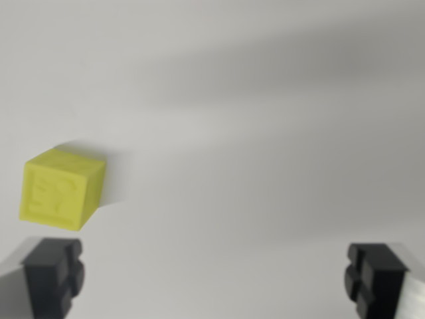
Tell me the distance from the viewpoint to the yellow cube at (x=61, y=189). The yellow cube at (x=61, y=189) sits about 12 in away.
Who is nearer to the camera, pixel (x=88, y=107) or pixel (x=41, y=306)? Pixel (x=41, y=306).
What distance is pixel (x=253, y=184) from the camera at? It's roughly 14 in from the lens.
